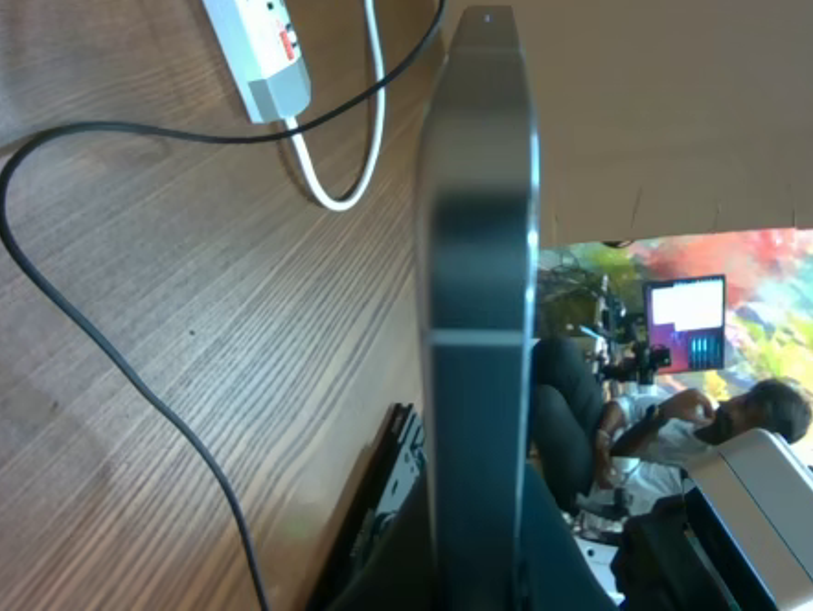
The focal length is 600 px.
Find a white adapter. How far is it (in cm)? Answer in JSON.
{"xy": [243, 4], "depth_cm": 37.4}
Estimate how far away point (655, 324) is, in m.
2.411
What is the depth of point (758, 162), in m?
0.769
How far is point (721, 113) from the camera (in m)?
0.741
